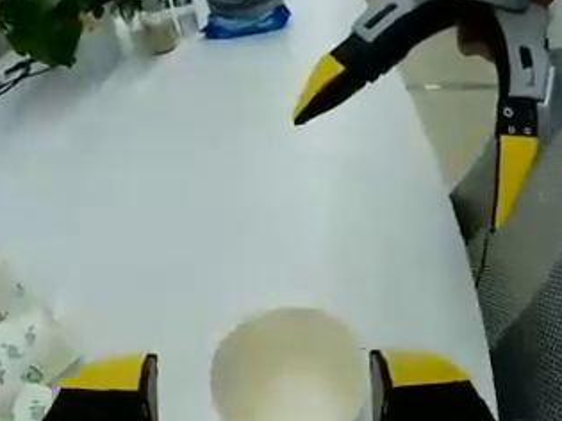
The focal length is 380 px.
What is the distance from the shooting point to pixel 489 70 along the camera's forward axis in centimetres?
216.4

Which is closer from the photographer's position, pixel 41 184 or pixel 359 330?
pixel 359 330

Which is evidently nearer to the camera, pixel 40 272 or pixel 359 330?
pixel 359 330

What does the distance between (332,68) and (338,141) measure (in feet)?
0.634

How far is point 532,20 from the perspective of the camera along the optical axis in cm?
16.3

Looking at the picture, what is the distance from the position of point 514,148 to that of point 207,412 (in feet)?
0.818

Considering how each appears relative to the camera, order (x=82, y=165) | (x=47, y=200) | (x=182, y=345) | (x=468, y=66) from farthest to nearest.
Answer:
(x=468, y=66), (x=82, y=165), (x=47, y=200), (x=182, y=345)

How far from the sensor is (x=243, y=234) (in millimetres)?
343

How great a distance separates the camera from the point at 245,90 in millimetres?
525

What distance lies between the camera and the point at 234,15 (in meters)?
0.657

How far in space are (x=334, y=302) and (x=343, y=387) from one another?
0.127 m

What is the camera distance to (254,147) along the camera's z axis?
0.430 metres

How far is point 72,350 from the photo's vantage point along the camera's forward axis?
259 millimetres

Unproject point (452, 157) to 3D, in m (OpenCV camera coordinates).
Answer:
(0.821, -0.236, 1.658)

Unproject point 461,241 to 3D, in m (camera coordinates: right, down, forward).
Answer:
(0.159, 0.030, 0.307)

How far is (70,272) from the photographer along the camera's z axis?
1.082ft

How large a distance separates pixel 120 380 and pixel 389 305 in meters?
0.228

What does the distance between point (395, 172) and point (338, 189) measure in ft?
0.214

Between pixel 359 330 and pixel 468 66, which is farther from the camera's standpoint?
pixel 468 66

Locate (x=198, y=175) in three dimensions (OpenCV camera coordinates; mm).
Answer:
(-90, -38, 407)

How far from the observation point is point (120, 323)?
28.8cm

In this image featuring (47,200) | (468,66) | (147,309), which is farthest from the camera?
(468,66)

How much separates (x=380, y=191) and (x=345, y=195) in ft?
0.117
